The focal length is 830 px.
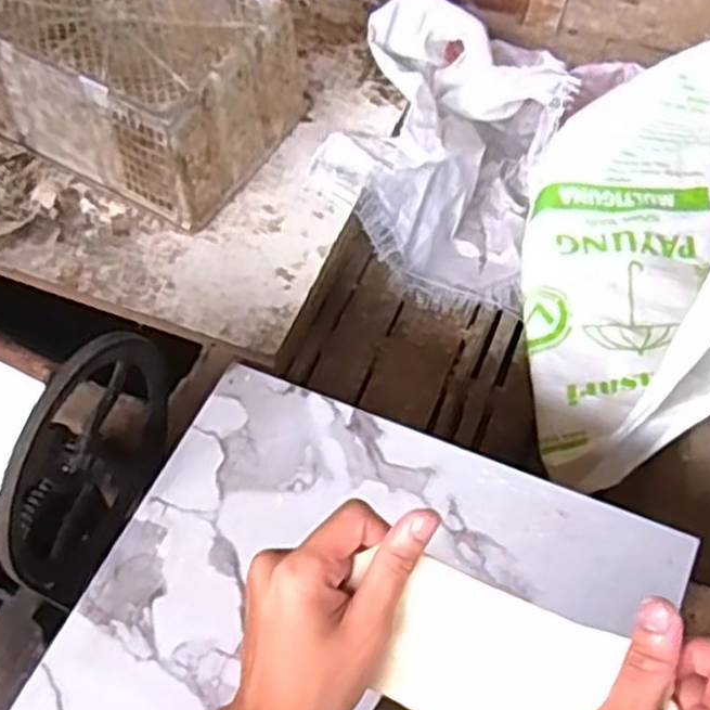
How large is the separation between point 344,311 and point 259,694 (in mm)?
1086

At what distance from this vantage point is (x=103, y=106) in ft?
4.03

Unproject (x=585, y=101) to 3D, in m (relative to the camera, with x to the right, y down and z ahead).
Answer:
(0.355, -0.369, 1.407)

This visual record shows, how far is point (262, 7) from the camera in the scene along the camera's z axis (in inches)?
52.14

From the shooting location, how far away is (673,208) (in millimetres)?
1318

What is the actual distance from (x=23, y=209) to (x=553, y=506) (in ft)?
3.04

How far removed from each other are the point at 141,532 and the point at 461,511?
0.30 meters

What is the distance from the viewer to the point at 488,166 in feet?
5.26

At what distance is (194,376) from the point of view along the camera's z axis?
3.785ft

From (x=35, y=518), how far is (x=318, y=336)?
707 millimetres

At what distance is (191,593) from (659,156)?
3.329 ft

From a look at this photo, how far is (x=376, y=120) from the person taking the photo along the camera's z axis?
1441mm

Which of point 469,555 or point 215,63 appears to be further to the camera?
point 215,63

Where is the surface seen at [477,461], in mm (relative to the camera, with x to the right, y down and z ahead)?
(120, 110, 811)

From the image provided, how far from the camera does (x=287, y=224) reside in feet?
4.25

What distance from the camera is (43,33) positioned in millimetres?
1280

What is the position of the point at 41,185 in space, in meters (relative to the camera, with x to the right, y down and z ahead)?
(-0.472, -0.236, 1.325)

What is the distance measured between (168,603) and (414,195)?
86.6cm

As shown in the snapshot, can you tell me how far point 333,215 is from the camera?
1.32m
